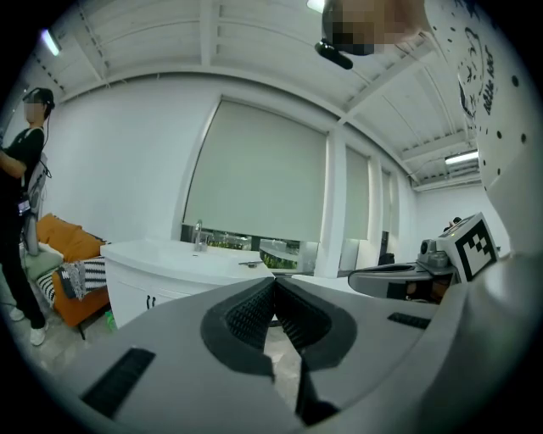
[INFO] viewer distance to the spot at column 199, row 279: 52.7 cm
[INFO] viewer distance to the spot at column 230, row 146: 122.7 cm
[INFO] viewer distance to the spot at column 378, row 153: 176.8 cm
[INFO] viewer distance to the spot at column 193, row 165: 110.3 cm
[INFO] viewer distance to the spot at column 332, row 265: 136.1 cm
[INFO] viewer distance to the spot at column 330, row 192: 147.6 cm
